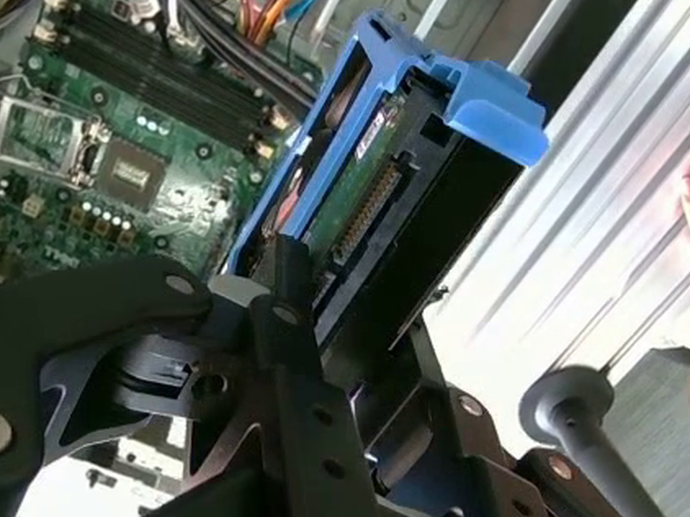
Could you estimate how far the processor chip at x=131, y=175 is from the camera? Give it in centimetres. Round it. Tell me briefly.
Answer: The depth of the processor chip at x=131, y=175 is 44 centimetres.
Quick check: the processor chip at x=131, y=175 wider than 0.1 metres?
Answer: Nope
